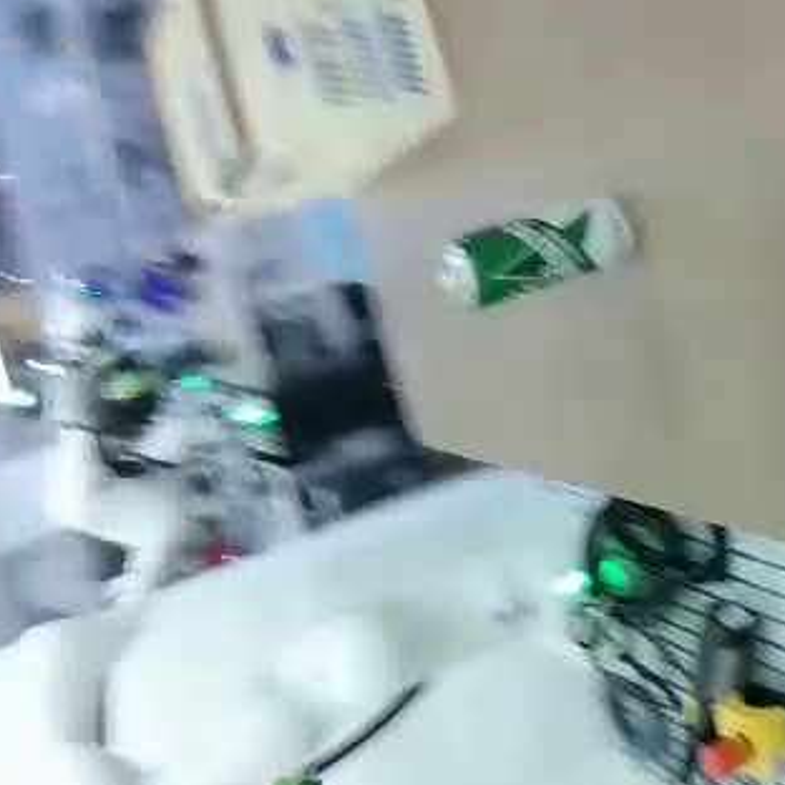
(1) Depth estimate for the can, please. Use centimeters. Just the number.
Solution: 56.6
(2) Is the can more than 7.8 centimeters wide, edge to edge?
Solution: No.
